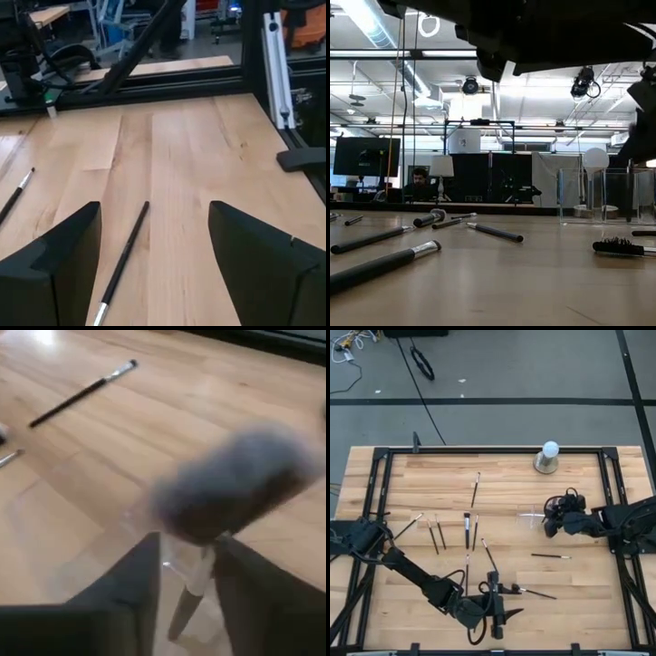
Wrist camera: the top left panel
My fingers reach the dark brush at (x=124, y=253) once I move 1 inch left, 4 inches down and 4 inches forward.
